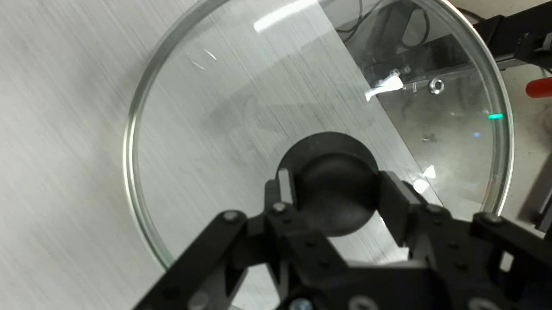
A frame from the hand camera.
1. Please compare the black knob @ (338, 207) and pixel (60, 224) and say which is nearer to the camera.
The black knob @ (338, 207) is closest.
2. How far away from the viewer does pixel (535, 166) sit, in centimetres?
133.0cm from the camera.
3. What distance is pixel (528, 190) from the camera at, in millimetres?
Maybe 1345mm.
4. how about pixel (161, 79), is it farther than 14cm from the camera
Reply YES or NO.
YES
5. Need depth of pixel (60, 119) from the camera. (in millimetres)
Maybe 261mm.
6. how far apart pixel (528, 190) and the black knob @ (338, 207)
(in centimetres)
157.9cm or so.
